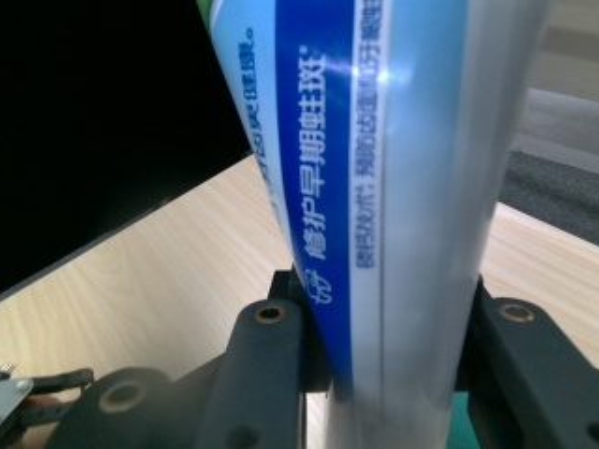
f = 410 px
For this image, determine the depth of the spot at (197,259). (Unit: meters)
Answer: 0.467 meters.
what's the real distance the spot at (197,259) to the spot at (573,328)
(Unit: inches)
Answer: Straight line: 14.6 inches.
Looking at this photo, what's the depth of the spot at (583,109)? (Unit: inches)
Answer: Around 52.6 inches.
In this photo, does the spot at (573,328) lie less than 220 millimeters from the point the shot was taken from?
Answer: nope
